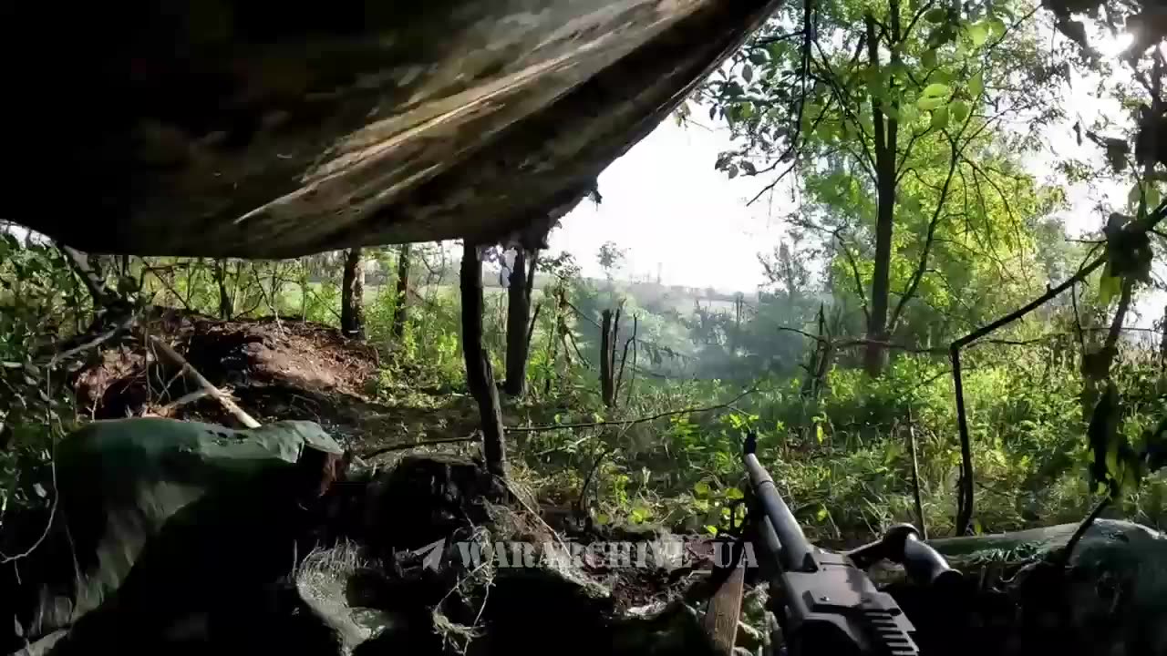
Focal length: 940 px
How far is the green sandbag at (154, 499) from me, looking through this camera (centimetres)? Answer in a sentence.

From the look of it, the green sandbag at (154, 499) is 180 centimeters from the camera.

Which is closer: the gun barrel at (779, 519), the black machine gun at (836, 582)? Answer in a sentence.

In the comparison between the gun barrel at (779, 519) and the black machine gun at (836, 582), the closer to the camera is the black machine gun.

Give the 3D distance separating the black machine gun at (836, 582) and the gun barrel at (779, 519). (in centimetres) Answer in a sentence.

Taking depth into account, the black machine gun at (836, 582) and the gun barrel at (779, 519) are 22 centimeters apart.

